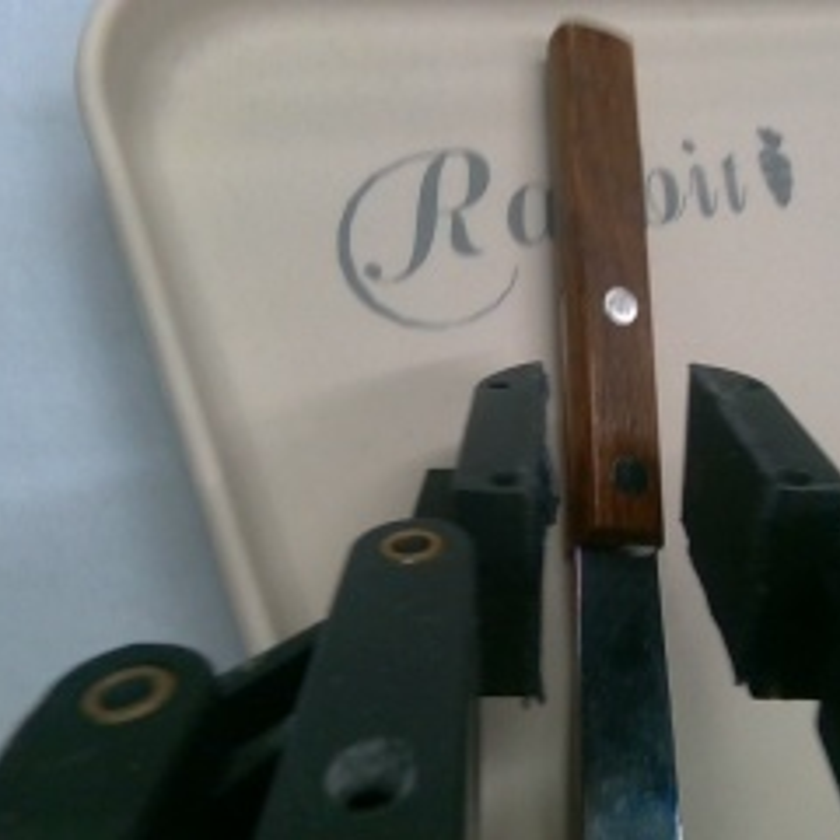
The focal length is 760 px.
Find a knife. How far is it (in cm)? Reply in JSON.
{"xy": [607, 397], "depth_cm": 10.5}
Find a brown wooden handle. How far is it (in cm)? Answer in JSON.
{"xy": [614, 484], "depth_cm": 10.4}
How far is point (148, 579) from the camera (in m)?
0.09
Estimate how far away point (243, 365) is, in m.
0.10
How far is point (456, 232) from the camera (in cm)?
12.5
